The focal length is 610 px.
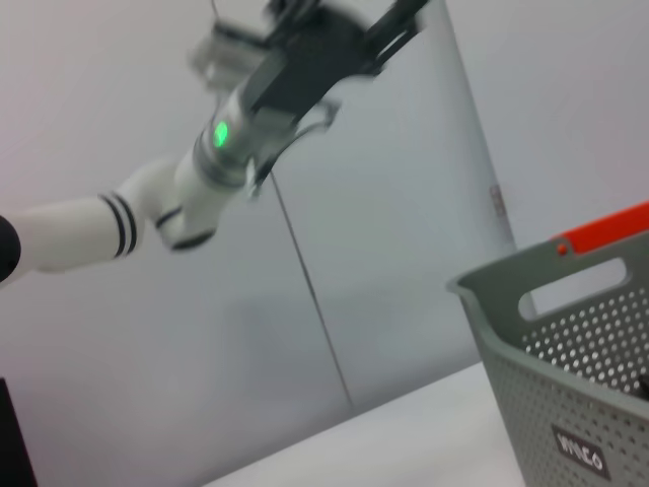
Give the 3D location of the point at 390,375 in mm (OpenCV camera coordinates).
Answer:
(85, 185, 870)

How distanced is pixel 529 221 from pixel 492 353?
0.44 metres

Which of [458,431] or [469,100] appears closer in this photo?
[458,431]

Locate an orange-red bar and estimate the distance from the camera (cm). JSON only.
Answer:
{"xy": [608, 229], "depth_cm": 59.1}

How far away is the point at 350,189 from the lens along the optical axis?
838 mm

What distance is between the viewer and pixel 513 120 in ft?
2.69

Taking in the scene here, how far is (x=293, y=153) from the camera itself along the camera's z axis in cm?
81.7

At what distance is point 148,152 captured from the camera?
778 mm

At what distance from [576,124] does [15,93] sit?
27.16 inches

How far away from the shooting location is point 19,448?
638 millimetres

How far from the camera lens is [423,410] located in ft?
2.51

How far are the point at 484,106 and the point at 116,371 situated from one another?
59.6 cm

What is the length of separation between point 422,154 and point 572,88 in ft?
0.67

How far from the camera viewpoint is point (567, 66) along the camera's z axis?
76.8 cm

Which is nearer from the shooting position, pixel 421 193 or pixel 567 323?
pixel 567 323

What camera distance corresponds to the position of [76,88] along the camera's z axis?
0.75 meters

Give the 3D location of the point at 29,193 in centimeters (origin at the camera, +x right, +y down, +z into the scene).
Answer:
(-36.6, -6.3, 75.3)

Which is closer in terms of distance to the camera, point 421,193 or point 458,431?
point 458,431
